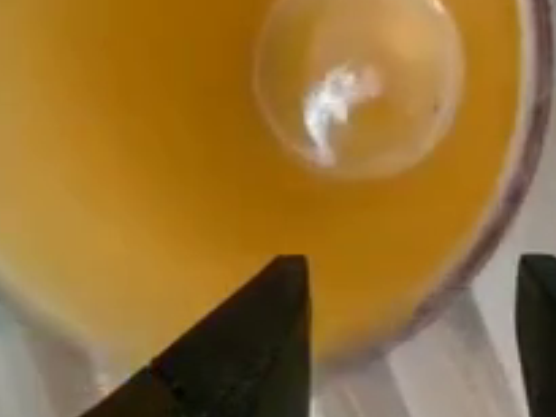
The orange mug at (x=231, y=28) is it farther from camera than pixel (x=25, y=182)? (Y/N)
Y
Tell me by how much pixel (x=299, y=190) is farther from the camera than pixel (x=9, y=117). Roughly is fine. Tell me briefly.
Just about 0.03 m.
Depth to pixel (x=299, y=347), please. Roughly is fine. Answer in a sentence.
It's roughly 0.09 m from the lens.
Along the viewing direction, how far away is pixel (x=302, y=33)? Roughly is fine. Answer in a sentence.
I'd estimate 0.16 m.
Depth estimate for pixel (x=210, y=28), please. Roughly is fine. Tell me briefly.
Around 0.15 m.
Work out how far pixel (x=307, y=215) is from the camera's viewpoint. Roughly is fine. Tell me briefly.
Approximately 0.15 m.
